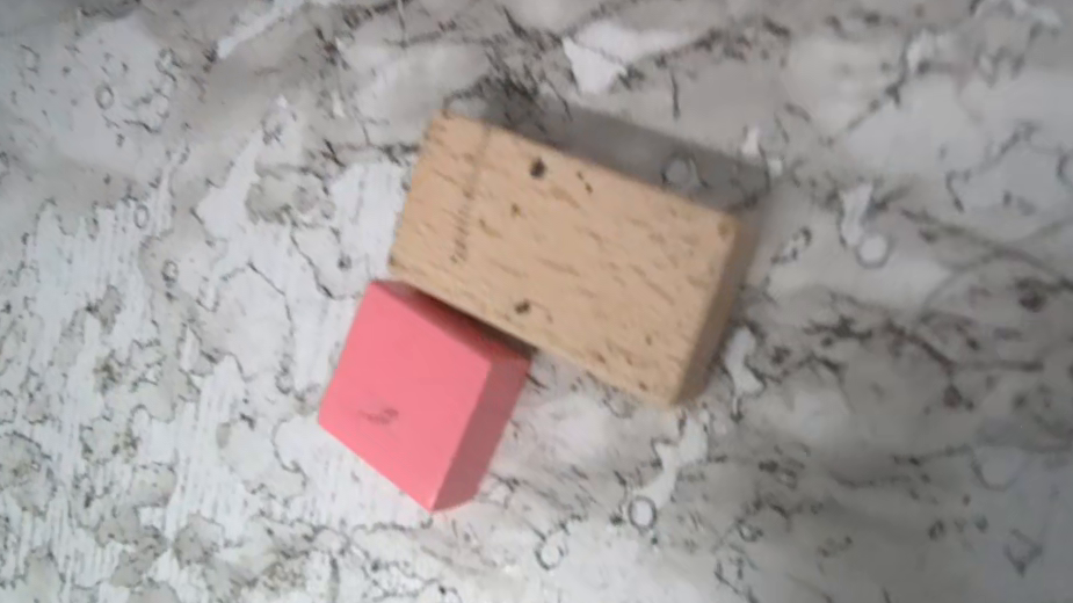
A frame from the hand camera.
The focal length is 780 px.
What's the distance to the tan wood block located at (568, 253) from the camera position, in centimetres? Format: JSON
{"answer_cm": 12.5}
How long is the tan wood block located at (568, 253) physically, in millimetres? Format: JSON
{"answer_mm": 60}
